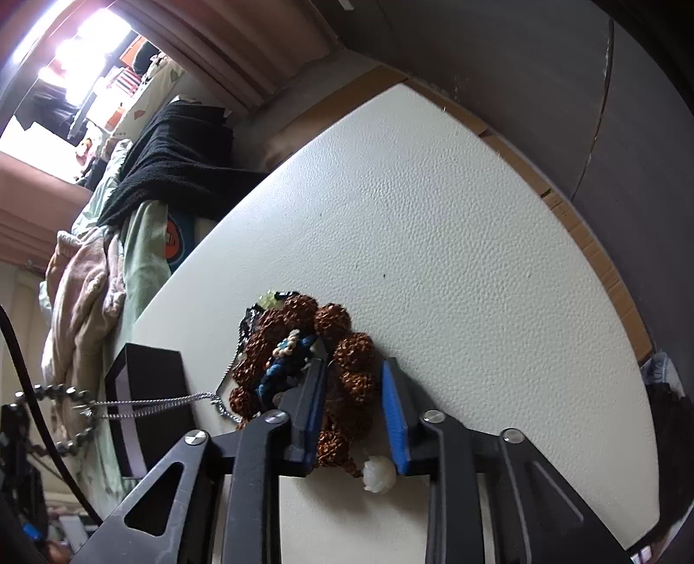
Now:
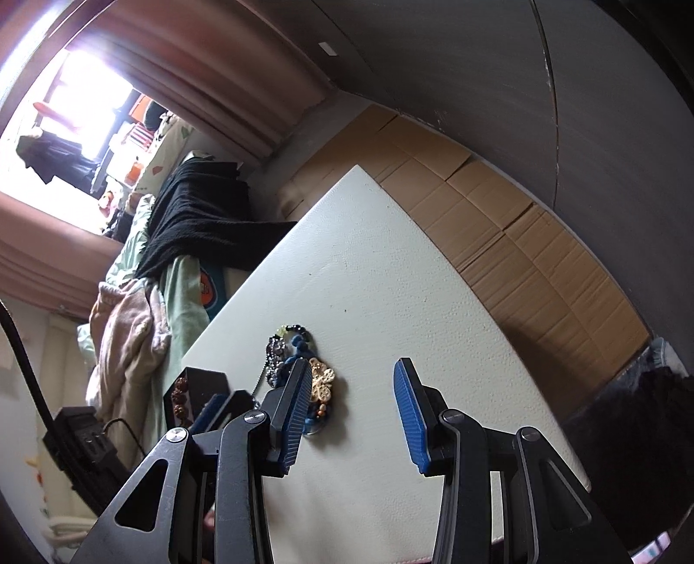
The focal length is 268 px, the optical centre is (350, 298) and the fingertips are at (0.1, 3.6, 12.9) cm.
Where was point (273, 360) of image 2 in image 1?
[250, 342]
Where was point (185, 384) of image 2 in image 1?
[126, 364]
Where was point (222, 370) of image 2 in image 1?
[177, 347]
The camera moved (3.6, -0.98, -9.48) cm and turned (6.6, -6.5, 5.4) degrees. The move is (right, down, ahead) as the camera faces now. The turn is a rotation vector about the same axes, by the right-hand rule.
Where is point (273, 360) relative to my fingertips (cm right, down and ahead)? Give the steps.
Match in image 1: (250, 342)
Lens distortion: small
Corrected for the turn = (250, 342) rotated by (-6.6, 6.5, -5.4) degrees = (287, 380)
Disparity in y = 380 − 360 = 20 px
Pixels from centre = 380 − 298 = 82 px
Depth = (focal length × move down − pixels from centre × move ahead) / disparity = (268 × (-0.98) − 82 × (-9.48)) / 20 = (-262.64 − (-777.36)) / 20 = 514.72 / 20 = 25.7 cm
Right of the camera ≈ -7.8 cm
Down from the camera ≈ 6.2 cm
Offset = (right, down, depth) − fingertips = (-7.8, 6.2, 25.7) − (0.1, 3.6, 12.9) = (-7.9, 2.6, 12.8) cm
Would closing now pinch that exact spot? no
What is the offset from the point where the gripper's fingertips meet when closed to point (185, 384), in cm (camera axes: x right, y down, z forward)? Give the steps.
Match in image 1: (126, 364)
Lens distortion: too large to triangulate
Estimated depth ≈ 25.6 cm
Right of the camera ≈ -19.1 cm
Down from the camera ≈ 9.9 cm
Offset = (right, down, depth) − fingertips = (-19.1, 9.9, 25.6) − (0.1, 3.6, 12.9) = (-19.2, 6.3, 12.7) cm
Would closing now pinch that exact spot? no
